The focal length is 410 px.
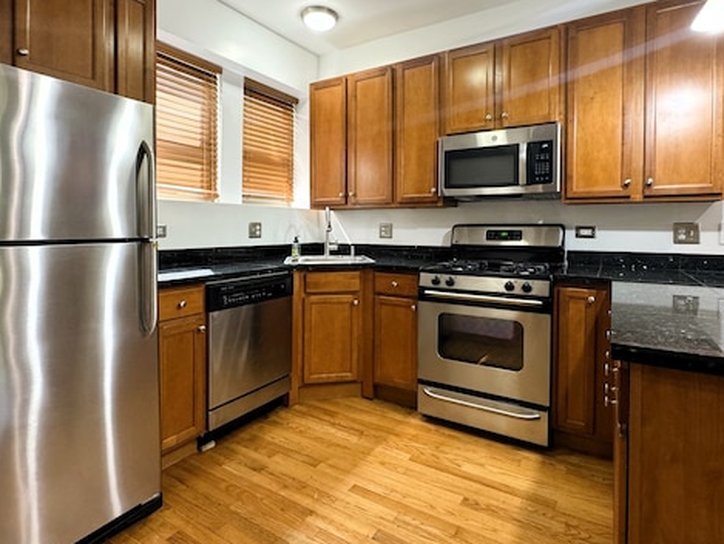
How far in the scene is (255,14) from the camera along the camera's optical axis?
9.27 feet

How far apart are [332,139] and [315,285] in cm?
121

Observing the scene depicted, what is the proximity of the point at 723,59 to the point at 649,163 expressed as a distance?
0.59 meters

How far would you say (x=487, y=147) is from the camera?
2.51 metres

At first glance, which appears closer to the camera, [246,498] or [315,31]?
[246,498]

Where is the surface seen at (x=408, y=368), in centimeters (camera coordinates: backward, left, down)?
(-274, -32, 62)

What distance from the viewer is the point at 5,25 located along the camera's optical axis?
1438 millimetres

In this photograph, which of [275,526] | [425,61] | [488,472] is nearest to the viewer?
[275,526]

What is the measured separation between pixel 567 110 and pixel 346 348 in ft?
6.81

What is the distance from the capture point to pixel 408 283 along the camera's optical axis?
268 cm

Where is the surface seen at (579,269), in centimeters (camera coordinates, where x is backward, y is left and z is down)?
(-234, -129, -2)

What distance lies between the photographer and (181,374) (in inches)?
85.3

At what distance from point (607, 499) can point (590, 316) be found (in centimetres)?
81

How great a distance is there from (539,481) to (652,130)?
1.91 metres

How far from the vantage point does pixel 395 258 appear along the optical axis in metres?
3.24

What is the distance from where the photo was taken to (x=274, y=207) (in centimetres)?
325

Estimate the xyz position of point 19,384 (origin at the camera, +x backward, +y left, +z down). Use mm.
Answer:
(-1399, 1078, 343)

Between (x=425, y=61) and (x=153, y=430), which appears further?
(x=425, y=61)

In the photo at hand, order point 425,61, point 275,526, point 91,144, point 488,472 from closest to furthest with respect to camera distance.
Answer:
point 91,144, point 275,526, point 488,472, point 425,61

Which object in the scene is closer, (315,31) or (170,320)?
(170,320)

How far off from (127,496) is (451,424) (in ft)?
5.51

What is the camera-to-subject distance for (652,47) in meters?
2.01

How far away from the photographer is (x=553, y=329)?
85.4 inches
